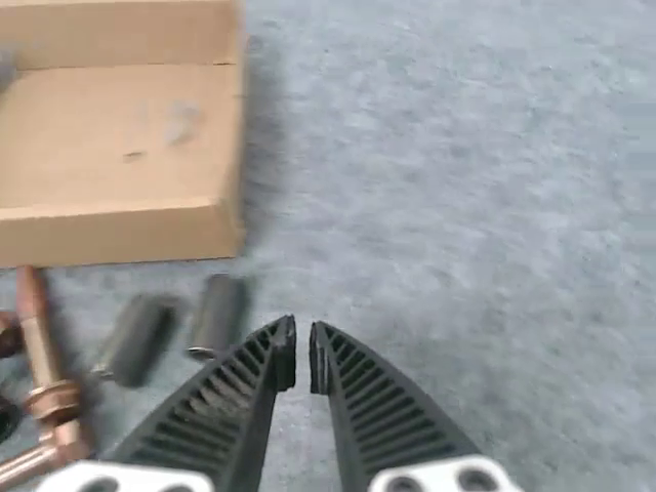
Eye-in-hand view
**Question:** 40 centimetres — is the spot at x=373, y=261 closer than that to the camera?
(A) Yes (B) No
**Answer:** A

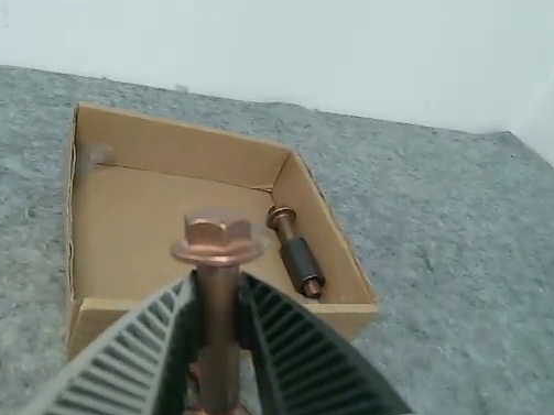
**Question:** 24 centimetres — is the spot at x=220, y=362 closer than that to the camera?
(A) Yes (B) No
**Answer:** A

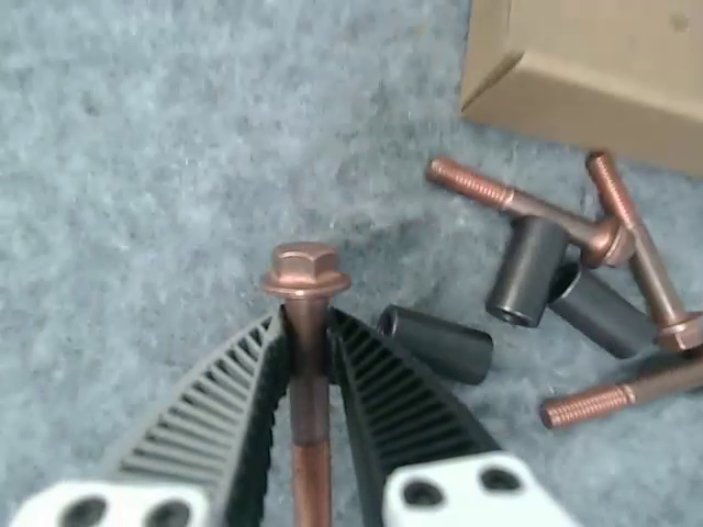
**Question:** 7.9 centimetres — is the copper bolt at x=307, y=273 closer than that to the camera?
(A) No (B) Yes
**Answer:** A

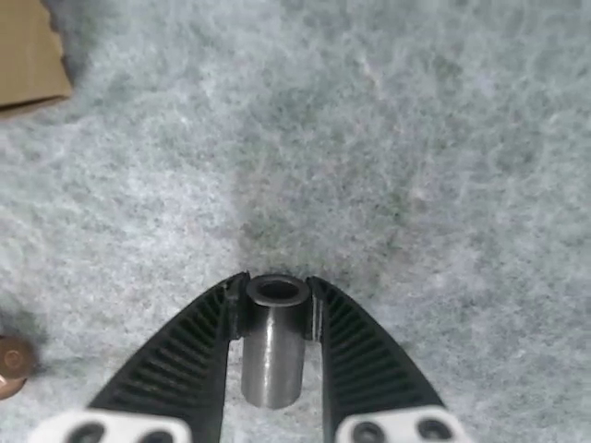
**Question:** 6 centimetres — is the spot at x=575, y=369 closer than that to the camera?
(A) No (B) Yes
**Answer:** A

